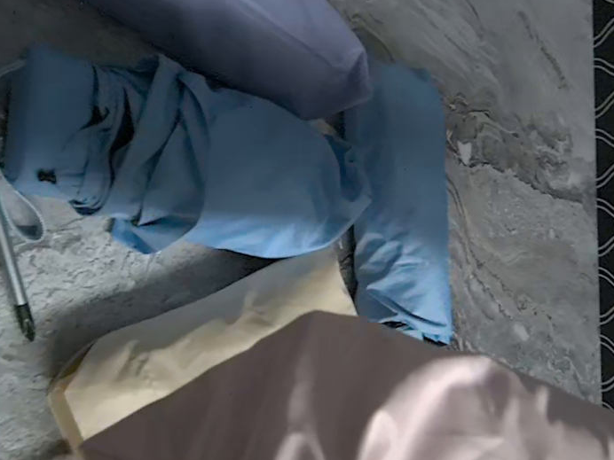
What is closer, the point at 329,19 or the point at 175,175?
the point at 175,175

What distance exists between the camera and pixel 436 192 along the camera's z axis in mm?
378

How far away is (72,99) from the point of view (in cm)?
23.7

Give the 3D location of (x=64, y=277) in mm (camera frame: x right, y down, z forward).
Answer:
(-106, 21, 263)

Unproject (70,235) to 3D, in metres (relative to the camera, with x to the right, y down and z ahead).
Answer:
(-0.104, 0.004, 0.267)

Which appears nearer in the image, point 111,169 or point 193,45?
point 111,169

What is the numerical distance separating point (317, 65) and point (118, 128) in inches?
4.33

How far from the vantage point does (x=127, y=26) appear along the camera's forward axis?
29.4cm

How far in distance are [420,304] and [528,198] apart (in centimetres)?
27.6

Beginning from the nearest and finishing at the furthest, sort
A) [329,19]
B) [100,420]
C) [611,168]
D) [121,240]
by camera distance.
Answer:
[100,420]
[121,240]
[329,19]
[611,168]

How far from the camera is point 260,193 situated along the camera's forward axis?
28.1 centimetres

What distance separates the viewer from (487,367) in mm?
117

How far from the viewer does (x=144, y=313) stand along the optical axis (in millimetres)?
288

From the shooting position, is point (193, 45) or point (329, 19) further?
point (329, 19)

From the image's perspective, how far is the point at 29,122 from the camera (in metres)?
0.23

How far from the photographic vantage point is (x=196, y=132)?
9.79 inches

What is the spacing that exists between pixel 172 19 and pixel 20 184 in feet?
0.30

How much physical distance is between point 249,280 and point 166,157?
0.08 metres

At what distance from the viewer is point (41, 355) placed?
253 mm

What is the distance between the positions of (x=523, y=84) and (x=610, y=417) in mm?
505

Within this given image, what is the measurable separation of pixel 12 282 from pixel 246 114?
0.12 meters

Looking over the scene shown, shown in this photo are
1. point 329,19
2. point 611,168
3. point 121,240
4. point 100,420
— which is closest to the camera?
point 100,420

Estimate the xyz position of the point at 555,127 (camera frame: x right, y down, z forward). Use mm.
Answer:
(263, -99, 635)
